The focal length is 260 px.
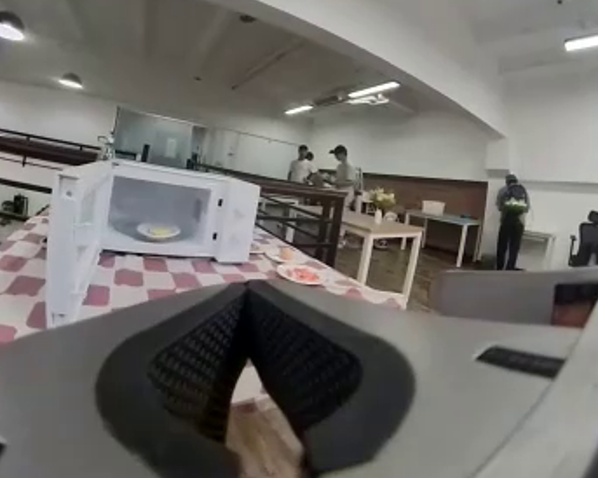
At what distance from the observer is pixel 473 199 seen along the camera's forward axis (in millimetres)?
4602

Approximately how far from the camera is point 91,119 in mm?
3471

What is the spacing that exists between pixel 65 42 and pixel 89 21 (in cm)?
107.0

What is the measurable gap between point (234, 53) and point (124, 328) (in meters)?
4.699

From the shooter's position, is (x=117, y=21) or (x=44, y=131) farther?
(x=44, y=131)

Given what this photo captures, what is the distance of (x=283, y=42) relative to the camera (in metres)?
3.240

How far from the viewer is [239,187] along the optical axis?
73.5cm

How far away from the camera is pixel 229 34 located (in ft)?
9.799

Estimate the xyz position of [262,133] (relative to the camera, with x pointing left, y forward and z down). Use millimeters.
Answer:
(690, 4994, -2106)

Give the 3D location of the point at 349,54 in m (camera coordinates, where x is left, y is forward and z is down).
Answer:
(-0.499, 1.868, -1.475)

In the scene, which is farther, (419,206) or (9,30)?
(419,206)

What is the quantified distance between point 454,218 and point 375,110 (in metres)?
2.803

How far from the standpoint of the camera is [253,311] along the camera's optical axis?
0.110 m

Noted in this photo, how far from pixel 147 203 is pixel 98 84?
186.31 inches

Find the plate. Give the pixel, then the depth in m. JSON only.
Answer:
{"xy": [157, 231], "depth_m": 0.713}

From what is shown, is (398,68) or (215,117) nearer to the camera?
(398,68)

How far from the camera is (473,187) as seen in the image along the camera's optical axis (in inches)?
179.76

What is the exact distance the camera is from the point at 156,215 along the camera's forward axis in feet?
2.449
